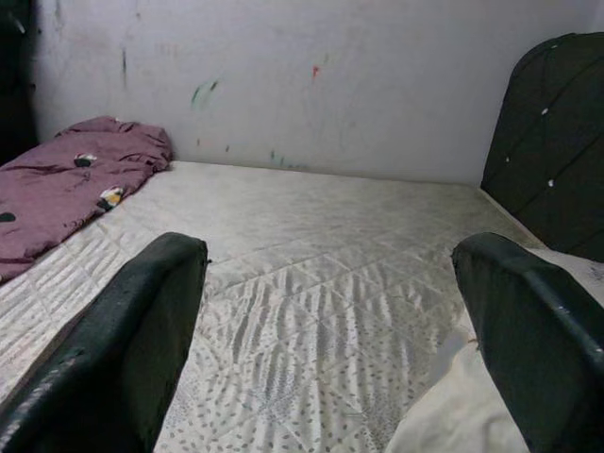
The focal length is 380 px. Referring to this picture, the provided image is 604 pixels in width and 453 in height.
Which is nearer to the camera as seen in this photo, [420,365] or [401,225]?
[420,365]

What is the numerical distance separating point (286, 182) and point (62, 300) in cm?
80.7

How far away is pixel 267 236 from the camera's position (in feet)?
3.213

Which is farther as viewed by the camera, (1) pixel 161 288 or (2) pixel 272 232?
(2) pixel 272 232

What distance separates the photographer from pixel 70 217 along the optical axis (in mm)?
952

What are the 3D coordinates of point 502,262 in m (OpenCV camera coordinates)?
(0.043, 0.009, 0.084)

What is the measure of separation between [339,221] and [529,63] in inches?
31.44

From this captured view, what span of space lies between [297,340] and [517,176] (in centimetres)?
93.4

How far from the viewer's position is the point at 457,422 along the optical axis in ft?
1.350

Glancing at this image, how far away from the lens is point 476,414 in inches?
16.09

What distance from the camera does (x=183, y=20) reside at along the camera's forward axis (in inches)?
51.94

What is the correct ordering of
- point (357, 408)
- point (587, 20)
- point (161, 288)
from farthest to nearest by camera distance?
1. point (587, 20)
2. point (357, 408)
3. point (161, 288)

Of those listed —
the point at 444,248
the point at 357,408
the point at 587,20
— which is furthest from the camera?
the point at 587,20

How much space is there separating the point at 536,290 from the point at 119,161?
1380 mm

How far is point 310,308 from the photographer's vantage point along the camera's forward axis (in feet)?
2.393

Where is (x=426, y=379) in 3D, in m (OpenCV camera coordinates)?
(0.188, 0.241, 0.590)

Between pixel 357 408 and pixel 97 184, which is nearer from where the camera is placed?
pixel 357 408

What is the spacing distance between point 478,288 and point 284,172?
137.1cm

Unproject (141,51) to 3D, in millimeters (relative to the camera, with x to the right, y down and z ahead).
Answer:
(-573, -606, 1364)

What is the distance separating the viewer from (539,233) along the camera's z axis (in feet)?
3.499

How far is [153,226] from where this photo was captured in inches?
38.62

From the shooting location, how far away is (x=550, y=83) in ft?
3.551

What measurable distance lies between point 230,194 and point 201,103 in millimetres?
434
